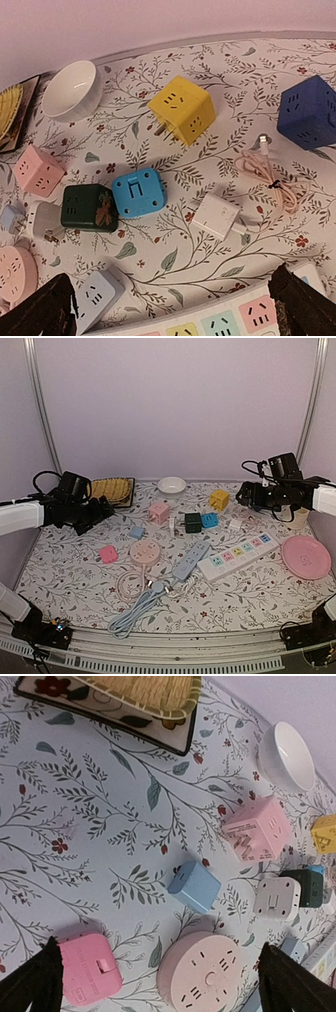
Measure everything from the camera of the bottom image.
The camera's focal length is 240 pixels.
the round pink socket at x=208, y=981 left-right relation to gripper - right
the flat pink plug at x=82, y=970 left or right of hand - left
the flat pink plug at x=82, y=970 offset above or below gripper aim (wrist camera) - 91 mm down
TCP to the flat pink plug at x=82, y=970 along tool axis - 51 mm
